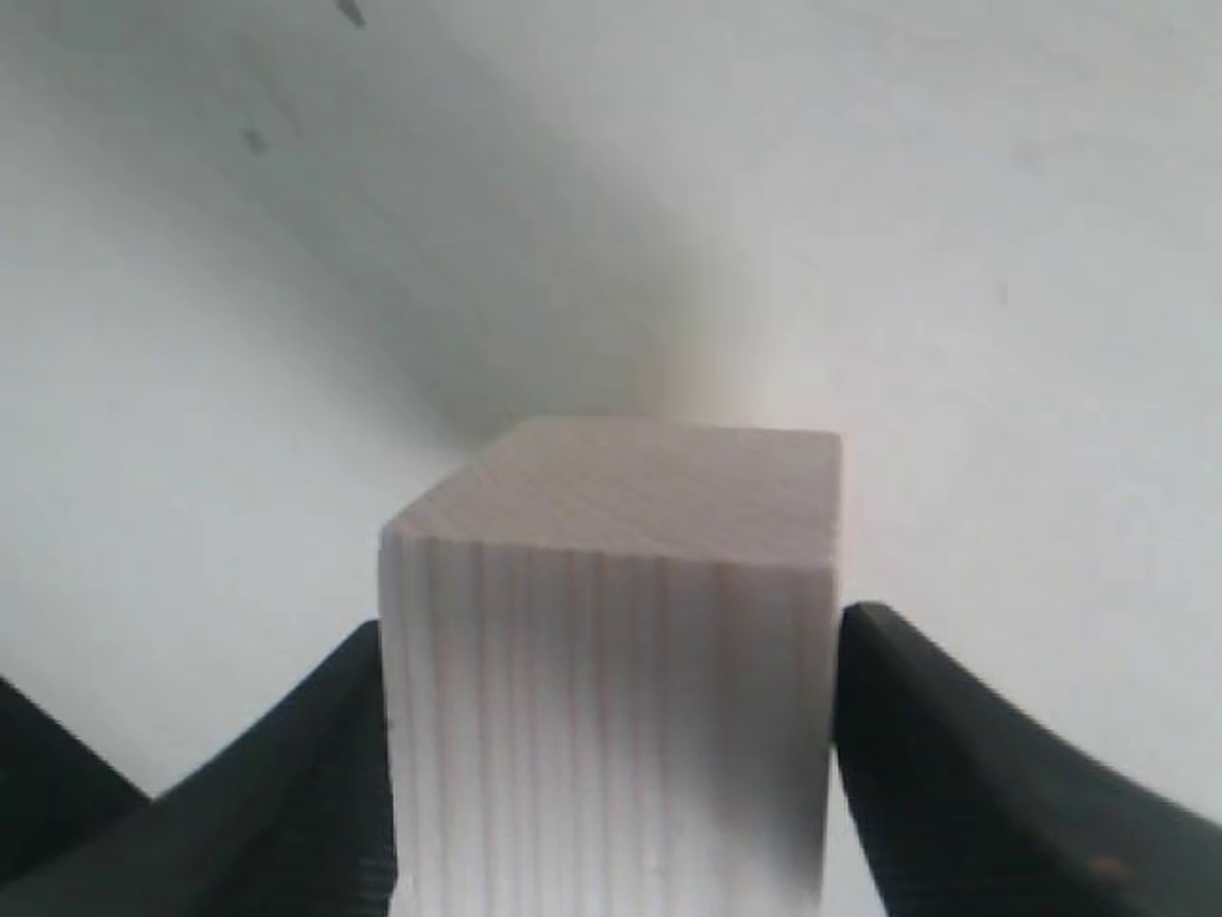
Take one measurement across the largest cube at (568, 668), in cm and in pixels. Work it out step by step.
Real span ≈ 4.6 cm
Edge pixels: (386, 668), (831, 668)
Span in the image = 831 - 386 = 445 px
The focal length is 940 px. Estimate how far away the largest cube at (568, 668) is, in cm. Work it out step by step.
Depth = focal length × real span / span in the image = 940 × 4.6 / 445 = 9.7 cm
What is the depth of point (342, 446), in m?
0.198
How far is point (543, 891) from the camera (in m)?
0.101
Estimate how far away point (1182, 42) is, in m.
0.126
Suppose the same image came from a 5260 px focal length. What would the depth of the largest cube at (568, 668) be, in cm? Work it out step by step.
Depth = focal length × real span / span in the image = 5260 × 4.6 / 445 = 54.4 cm
